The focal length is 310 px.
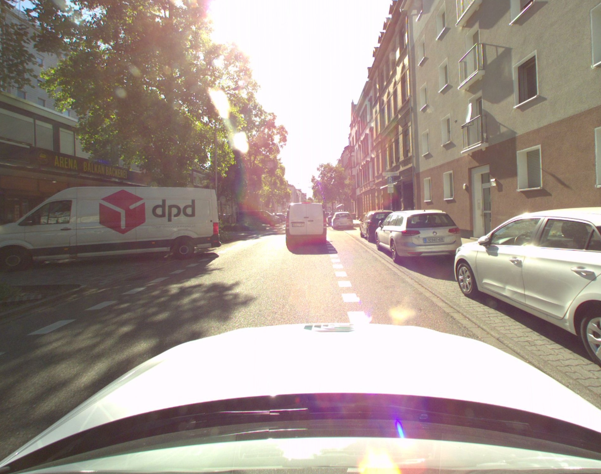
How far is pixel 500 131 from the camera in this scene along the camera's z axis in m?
10.3

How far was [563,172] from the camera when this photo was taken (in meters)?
7.69

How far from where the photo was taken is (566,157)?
752cm

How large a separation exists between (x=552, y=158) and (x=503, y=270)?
6471 millimetres

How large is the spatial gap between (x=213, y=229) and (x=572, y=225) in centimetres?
1046

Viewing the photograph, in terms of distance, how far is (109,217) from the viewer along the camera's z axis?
34.3 ft

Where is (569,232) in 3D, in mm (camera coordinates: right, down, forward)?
(3147, -49, 3346)

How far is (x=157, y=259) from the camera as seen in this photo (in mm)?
11340

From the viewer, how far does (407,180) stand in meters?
21.8

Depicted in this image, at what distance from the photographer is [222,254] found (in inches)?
461

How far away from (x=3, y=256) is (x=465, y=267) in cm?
1212

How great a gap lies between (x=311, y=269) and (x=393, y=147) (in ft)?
68.7

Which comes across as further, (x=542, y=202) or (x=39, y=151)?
(x=39, y=151)

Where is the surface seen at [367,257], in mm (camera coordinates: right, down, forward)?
(2160, 637, 9690)

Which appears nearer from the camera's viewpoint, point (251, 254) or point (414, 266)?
point (414, 266)

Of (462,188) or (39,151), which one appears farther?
(39,151)

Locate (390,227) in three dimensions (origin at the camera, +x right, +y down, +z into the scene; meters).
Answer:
(2.82, -0.29, 9.32)

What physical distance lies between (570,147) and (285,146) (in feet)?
127

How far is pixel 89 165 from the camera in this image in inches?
684

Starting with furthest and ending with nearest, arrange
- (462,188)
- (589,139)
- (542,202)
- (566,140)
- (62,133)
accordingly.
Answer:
1. (62,133)
2. (462,188)
3. (542,202)
4. (566,140)
5. (589,139)

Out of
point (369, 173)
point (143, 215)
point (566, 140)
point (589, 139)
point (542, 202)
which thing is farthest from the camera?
point (369, 173)

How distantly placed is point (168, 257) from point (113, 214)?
7.45 feet

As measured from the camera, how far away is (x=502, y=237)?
4214mm
